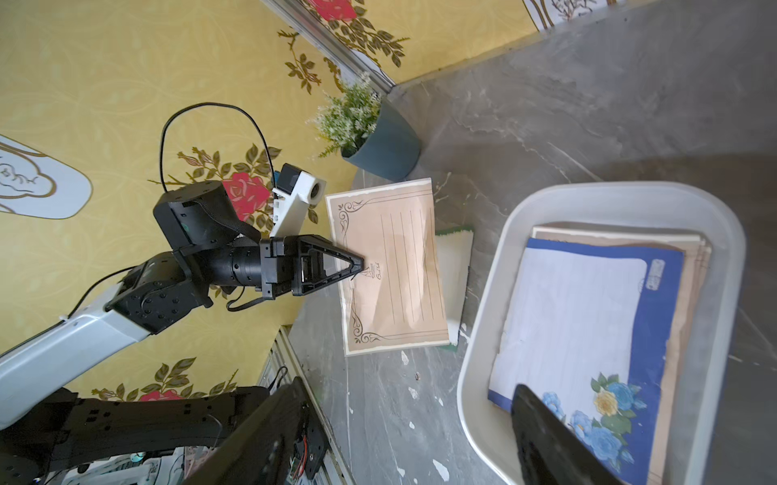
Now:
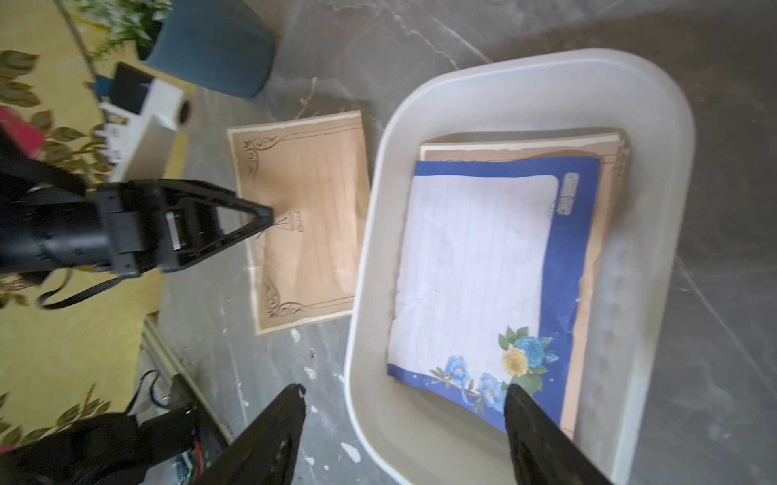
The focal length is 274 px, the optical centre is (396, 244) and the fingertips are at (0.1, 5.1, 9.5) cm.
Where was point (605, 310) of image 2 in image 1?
[692, 373]
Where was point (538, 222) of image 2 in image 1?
[629, 293]
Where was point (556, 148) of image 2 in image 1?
[646, 240]
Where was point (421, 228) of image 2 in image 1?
[528, 286]
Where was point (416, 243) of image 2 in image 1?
[523, 296]
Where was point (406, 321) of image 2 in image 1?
[509, 357]
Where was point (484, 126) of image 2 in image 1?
[586, 219]
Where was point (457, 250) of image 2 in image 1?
[558, 306]
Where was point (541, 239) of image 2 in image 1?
[631, 306]
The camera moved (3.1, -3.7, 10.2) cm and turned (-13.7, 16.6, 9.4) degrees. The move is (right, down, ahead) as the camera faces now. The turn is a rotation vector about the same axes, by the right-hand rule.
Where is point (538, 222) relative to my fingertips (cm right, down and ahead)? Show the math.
In image 1: (629, 293)
Lens distortion: small, but non-square pixels can throw off triangulation
Depth ≈ 17.9 cm
Right of the camera = (x − centre x) × depth / focal length = (538 − 396) × 17.9 / 274 = 9.3 cm
Down from the camera = (y − centre y) × depth / focal length = (222 − 244) × 17.9 / 274 = -1.4 cm
From the fingertips = (right, down, depth) − fingertips = (9.3, -1.4, 17.9) − (0.1, 5.1, 9.5) = (9.2, -6.5, 8.4) cm
Would the fingertips close on that exact spot? no
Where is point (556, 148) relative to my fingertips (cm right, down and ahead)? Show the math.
In image 1: (646, 240)
Lens distortion: small
Without the rotation = (646, 240) rotated by (13.7, -16.6, -9.4) degrees = (528, 150)
Parallax in x = 528 − 556 = -28 px
Pixels from centre = 528 − 396 = 132 px
Depth = (focal length × move right − pixels from centre × move ahead) / parallax = (274 × 3.1 − 132 × 10.2) / (-28) = (849.4 − 1346.4) / (-28) = -497 / (-28) = 17.8 cm
Right of the camera ≈ 10.3 cm
Down from the camera ≈ -5.9 cm
From the fingertips = (right, down, depth) − fingertips = (10.3, -5.9, 17.8) − (0.1, 5.1, 9.5) = (10.2, -11.0, 8.3) cm
Would the fingertips close on that exact spot? no
